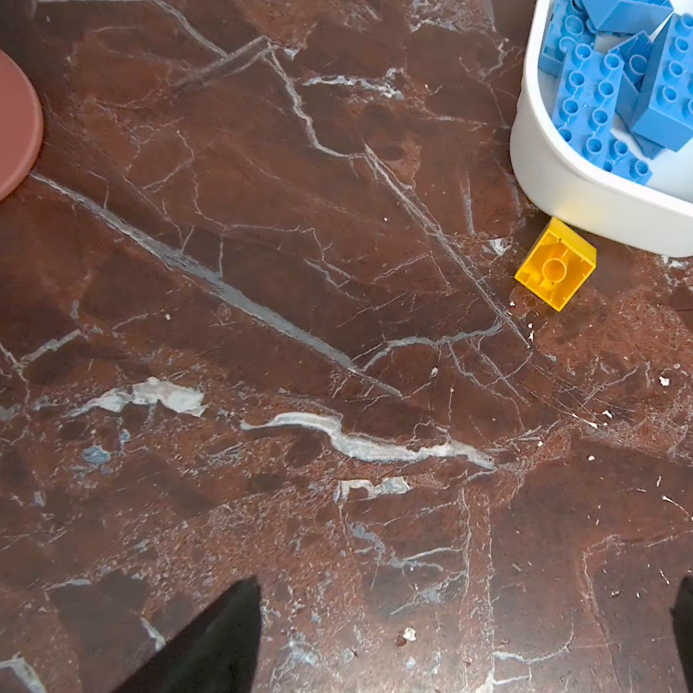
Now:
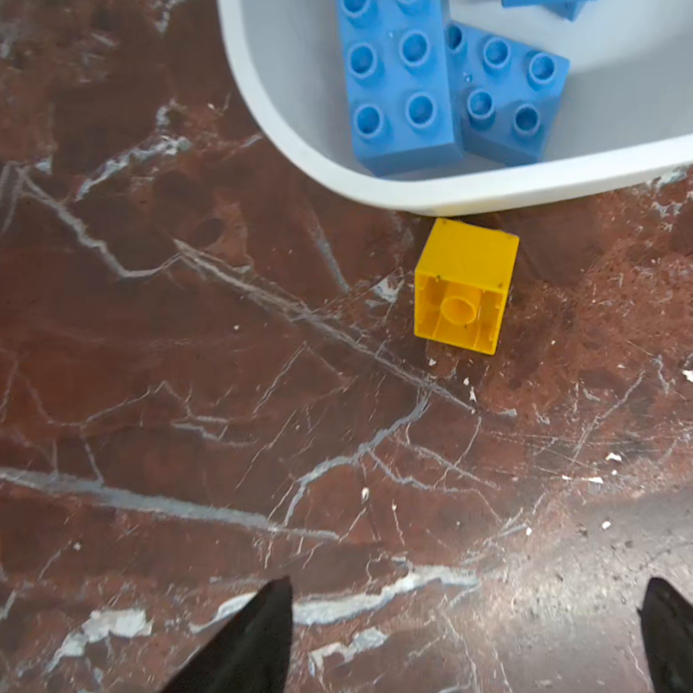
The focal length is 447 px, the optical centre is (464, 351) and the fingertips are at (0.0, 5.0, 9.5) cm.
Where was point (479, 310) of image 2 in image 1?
[565, 276]
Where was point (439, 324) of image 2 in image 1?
[535, 275]
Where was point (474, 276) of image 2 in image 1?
[579, 250]
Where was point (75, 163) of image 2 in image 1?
[314, 63]
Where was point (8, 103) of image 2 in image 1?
[284, 5]
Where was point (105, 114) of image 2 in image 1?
[351, 49]
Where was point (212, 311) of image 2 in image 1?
[373, 201]
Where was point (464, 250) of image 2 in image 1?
[570, 236]
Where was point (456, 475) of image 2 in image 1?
[503, 384]
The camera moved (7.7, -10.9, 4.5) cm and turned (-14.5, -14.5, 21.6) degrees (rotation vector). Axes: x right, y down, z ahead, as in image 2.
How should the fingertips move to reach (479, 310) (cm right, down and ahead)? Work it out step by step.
Same point in image 1: (565, 276)
Lens distortion: small
With the camera's turn undone = (565, 276) rotated by (14.5, 14.5, -21.6) degrees = (641, 77)
Parallax in y = 77 − 310 = -233 px
Pixels from centre = 77 − 351 = -274 px
Depth = (focal length × move down − pixels from centre × move ahead) ÷ parallax = (447 × (-10.9) − (-274) × 4.5) ÷ (-233) = (-4872.3 − (-1233)) ÷ (-233) = -3639.3 ÷ (-233) = 15.6 cm
Right of the camera = (x − centre x) × depth ÷ focal length = (479 − 464) × 15.6 ÷ 447 = 0.5 cm
Down from the camera = (y − centre y) × depth ÷ focal length = (310 − 351) × 15.6 ÷ 447 = -1.4 cm
From the fingertips = (right, down, depth) − fingertips = (0.5, -1.4, 15.6) − (0.0, 5.0, 9.5) = (0.5, -6.4, 6.1) cm
Between the fingers? no
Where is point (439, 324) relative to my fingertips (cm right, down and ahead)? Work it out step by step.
Same point in image 1: (535, 275)
Lens distortion: small
With the camera's turn undone = (535, 275) rotated by (14.5, 14.5, -21.6) degrees = (605, 94)
Parallax in y = 94 − 324 = -230 px
Pixels from centre = 94 − 351 = -257 px
Depth = (focal length × move down − pixels from centre × move ahead) ÷ parallax = (447 × (-10.9) − (-257) × 4.5) ÷ (-230) = (-4872.3 − (-1156.5)) ÷ (-230) = -3715.8 ÷ (-230) = 16.2 cm
Right of the camera = (x − centre x) × depth ÷ focal length = (439 − 464) × 16.2 ÷ 447 = -0.9 cm
Down from the camera = (y − centre y) × depth ÷ focal length = (324 − 351) × 16.2 ÷ 447 = -1.0 cm
From the fingertips = (right, down, depth) − fingertips = (-0.9, -1.0, 16.2) − (0.0, 5.0, 9.5) = (-0.9, -6.0, 6.7) cm
Between the fingers? no
